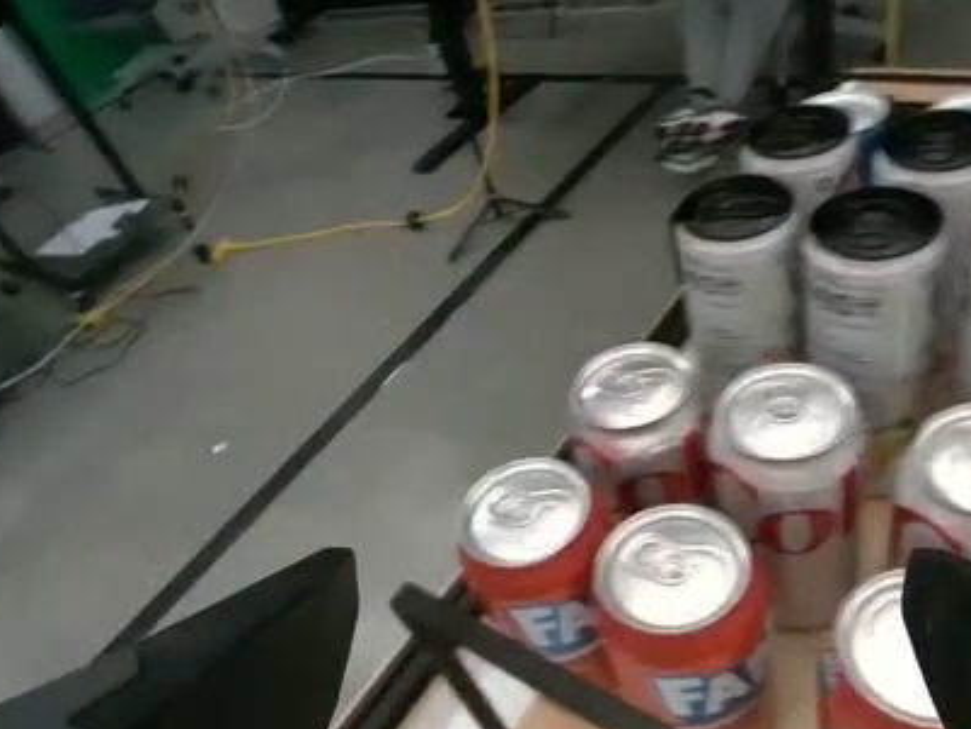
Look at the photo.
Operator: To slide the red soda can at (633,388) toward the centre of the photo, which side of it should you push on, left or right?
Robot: Right
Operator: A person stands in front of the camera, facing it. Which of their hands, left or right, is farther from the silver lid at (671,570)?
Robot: Right
